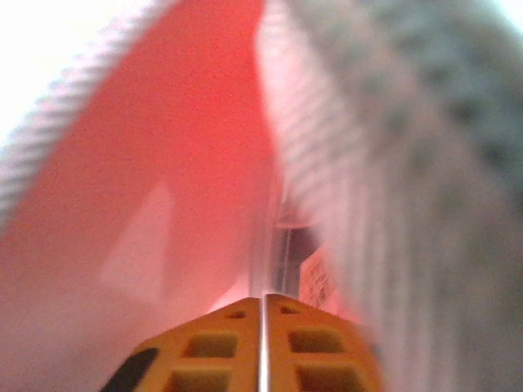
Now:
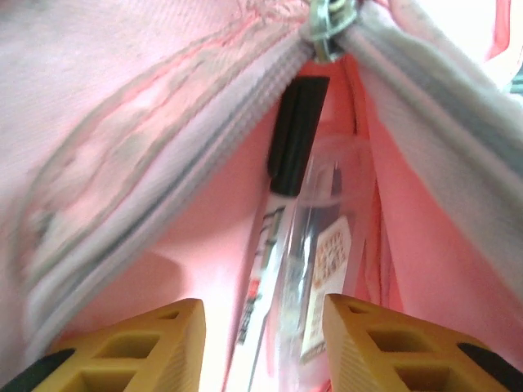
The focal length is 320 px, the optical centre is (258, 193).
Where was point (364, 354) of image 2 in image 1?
on the gripper
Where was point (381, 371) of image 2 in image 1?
on the gripper
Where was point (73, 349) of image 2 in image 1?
on the gripper
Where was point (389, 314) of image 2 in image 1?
on the gripper
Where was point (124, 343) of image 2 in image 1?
on the gripper
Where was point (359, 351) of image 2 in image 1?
on the gripper
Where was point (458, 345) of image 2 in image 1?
on the gripper
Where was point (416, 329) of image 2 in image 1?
on the gripper
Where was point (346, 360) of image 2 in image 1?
on the gripper
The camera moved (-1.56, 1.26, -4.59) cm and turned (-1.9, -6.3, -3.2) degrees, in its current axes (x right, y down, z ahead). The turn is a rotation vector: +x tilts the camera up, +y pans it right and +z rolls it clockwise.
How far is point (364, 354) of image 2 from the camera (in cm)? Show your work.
Same point in image 1: it moves with the camera, so can't triangulate
Depth by eye ≈ 6.0 cm
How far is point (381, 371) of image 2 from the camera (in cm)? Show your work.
Same point in image 1: it moves with the camera, so can't triangulate
Depth by eye ≈ 5.5 cm
